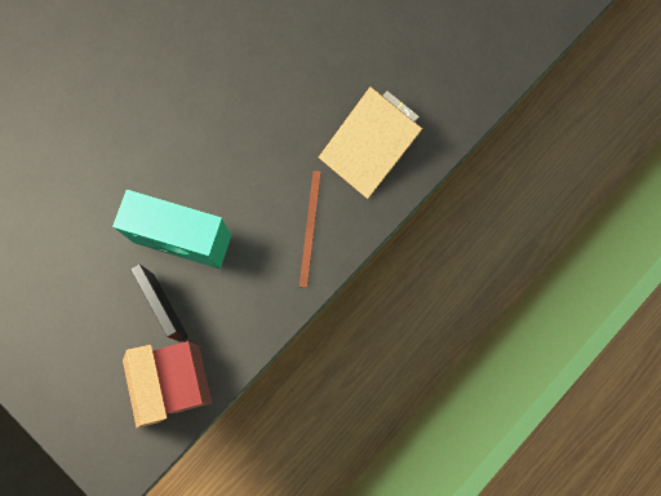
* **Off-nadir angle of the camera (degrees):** 12
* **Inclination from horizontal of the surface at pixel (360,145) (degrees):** 28
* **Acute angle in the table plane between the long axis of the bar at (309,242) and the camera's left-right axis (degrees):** 84
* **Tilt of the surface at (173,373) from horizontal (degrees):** 0
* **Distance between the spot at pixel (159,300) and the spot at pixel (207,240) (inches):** 4.2
